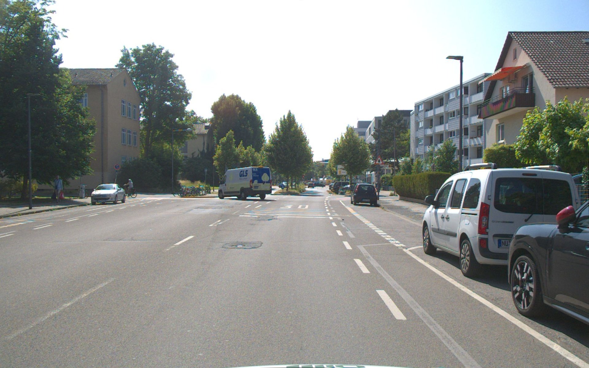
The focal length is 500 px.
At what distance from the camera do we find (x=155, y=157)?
63607mm

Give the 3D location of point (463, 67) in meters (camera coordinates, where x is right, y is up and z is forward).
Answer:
(5.95, 3.92, 17.99)

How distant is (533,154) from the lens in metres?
17.4

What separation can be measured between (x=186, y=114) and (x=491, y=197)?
71.2 m

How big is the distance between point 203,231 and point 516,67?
27369 mm

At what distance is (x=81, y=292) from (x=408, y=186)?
3190 centimetres

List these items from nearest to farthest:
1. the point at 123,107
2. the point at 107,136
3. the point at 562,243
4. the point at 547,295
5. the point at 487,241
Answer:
the point at 562,243
the point at 547,295
the point at 487,241
the point at 107,136
the point at 123,107

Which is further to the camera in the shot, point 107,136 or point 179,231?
point 107,136

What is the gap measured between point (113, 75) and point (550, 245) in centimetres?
6509

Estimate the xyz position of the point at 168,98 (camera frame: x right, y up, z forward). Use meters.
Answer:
(-19.24, 11.59, 72.69)

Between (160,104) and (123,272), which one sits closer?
(123,272)

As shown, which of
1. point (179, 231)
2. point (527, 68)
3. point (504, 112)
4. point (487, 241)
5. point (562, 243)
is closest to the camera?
point (562, 243)

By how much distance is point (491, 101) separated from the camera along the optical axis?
134ft

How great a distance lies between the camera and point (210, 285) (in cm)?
731

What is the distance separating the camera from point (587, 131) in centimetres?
1347

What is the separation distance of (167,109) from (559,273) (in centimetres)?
7070

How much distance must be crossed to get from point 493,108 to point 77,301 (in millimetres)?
35594

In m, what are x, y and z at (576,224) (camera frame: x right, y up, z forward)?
(2.88, -0.43, 5.14)

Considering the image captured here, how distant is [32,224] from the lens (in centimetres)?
1783

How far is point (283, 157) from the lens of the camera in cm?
6086

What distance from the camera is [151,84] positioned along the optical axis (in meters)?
74.2

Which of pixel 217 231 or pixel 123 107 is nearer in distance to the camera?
pixel 217 231

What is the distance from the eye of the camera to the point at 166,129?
236 feet
